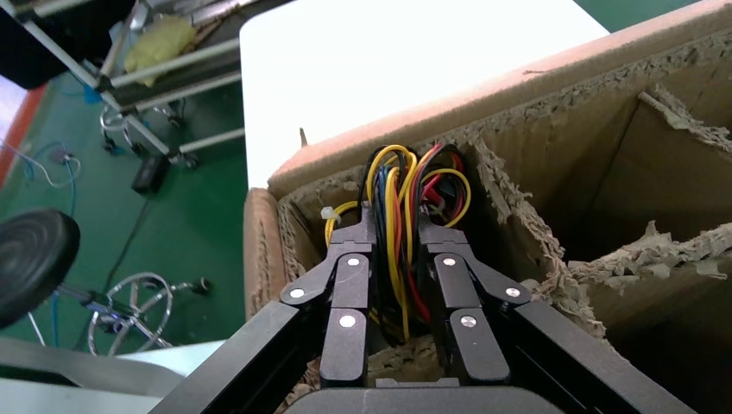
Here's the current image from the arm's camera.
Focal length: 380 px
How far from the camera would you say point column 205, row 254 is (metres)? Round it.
1.53
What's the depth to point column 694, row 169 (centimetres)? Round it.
16
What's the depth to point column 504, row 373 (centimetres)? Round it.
8
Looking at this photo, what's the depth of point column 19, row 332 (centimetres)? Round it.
158
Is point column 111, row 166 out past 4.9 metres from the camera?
no
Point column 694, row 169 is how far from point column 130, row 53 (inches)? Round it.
69
